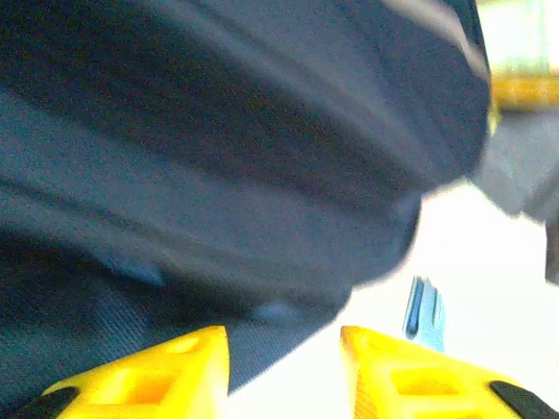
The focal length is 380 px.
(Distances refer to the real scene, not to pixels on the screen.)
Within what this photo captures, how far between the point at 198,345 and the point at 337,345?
0.245 metres

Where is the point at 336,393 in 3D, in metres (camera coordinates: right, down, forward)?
(0.046, 0.148, 0.305)

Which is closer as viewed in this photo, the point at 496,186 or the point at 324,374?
the point at 496,186

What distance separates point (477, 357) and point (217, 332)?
0.708 meters

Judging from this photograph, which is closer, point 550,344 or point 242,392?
point 242,392

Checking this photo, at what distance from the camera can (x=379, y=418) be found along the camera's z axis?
0.200 ft

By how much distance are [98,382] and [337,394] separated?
28.0cm

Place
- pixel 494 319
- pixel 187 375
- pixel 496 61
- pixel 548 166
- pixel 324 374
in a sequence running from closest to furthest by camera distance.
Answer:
pixel 187 375
pixel 548 166
pixel 324 374
pixel 496 61
pixel 494 319

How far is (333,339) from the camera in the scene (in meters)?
0.300

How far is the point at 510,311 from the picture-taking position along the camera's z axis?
25.47 inches

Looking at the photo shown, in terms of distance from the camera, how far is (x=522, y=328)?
63.3cm

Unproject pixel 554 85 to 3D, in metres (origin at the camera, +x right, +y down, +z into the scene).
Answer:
(0.117, -0.053, 0.159)

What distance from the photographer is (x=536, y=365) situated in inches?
24.11

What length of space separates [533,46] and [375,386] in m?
0.627

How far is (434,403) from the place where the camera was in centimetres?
5.9

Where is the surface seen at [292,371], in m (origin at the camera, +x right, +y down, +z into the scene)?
(0.009, 0.111, 0.259)

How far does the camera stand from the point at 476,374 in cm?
6.7

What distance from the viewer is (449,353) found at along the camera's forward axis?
20.86 inches

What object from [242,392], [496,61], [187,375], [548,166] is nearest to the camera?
[187,375]

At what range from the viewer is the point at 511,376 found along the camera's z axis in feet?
2.066

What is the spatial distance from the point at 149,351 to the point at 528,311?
28.53 inches

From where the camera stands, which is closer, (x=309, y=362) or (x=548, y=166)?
(x=548, y=166)

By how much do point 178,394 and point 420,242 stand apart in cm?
42.2
